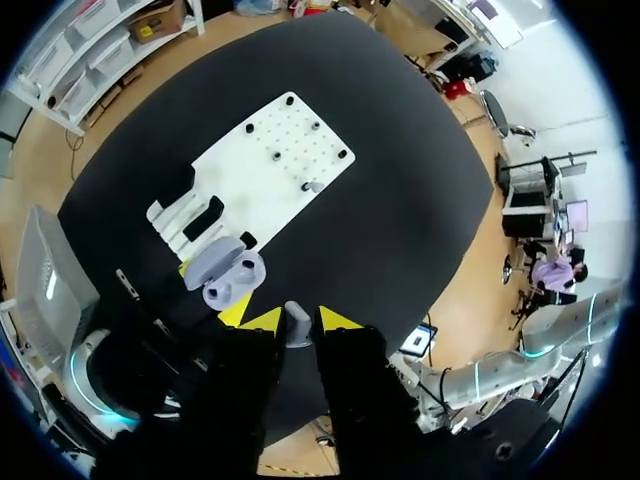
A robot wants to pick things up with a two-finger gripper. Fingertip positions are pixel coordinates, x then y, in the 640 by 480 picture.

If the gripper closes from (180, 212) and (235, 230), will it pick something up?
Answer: No

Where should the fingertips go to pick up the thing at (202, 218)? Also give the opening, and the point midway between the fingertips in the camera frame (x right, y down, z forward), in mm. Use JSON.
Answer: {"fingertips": [[183, 240], [229, 199]], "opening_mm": 84, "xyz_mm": [-134, -18, 256]}

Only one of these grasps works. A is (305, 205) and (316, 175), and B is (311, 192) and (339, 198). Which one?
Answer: A

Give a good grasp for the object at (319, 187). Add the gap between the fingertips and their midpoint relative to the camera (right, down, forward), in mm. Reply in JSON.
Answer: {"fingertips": [[305, 201], [313, 178]], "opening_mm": 36, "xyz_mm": [3, -61, 290]}

